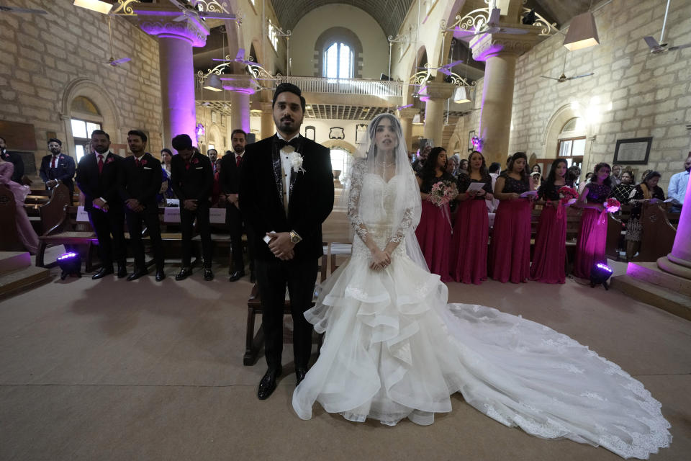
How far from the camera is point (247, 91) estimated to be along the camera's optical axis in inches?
427

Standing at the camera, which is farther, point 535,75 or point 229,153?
point 535,75

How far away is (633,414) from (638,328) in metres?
1.74

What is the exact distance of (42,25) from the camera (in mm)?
7586

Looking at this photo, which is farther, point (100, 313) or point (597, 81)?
point (597, 81)

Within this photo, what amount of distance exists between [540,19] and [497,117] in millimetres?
1922

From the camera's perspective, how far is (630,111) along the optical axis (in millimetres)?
8258

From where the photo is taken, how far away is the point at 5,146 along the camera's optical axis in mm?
6129

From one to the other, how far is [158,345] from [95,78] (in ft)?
34.5

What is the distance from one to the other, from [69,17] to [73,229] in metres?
7.25

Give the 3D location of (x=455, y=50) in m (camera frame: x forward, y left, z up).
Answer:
(15.85, -5.52, 8.97)

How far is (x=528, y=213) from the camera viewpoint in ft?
14.4

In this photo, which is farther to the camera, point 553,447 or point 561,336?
point 561,336

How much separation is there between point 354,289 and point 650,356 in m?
2.66

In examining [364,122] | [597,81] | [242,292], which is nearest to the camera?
[242,292]

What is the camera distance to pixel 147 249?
544 centimetres

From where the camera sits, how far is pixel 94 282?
4.06 meters

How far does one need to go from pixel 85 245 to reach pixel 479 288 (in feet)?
18.1

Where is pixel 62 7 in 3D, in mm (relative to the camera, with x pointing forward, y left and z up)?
(8086, 7217, 5677)

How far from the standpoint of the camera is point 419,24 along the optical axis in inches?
522

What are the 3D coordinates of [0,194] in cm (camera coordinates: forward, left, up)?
(465, 506, 53)

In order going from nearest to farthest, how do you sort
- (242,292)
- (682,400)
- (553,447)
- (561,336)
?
(553,447) < (682,400) < (561,336) < (242,292)

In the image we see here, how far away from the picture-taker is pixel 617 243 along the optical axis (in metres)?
5.91
